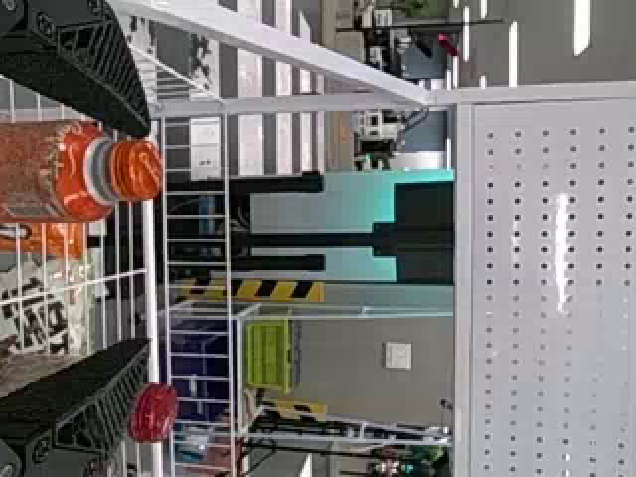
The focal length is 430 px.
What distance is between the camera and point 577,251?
414mm

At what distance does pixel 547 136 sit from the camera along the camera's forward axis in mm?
411

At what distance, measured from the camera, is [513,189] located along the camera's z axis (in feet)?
1.381

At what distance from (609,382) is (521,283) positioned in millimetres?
127

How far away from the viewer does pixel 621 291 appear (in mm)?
409

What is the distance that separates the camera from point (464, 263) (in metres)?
0.434

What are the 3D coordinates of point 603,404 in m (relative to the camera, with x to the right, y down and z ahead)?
(0.280, 0.163, 0.419)

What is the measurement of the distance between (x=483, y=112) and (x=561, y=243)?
149 mm

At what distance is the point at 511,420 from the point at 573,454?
0.066m

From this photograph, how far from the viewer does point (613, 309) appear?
1.349 feet

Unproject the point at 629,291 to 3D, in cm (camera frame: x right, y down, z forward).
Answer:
(29.7, 5.0, 40.7)

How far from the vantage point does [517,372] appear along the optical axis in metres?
0.432

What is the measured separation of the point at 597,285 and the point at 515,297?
0.246ft

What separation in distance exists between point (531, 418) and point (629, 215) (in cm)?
22.0

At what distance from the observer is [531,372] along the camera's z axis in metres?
0.429

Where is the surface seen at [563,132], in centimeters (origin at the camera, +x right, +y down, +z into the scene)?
(23.5, -10.2, 40.9)

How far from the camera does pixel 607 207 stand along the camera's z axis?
0.406m

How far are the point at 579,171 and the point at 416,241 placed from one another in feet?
2.986
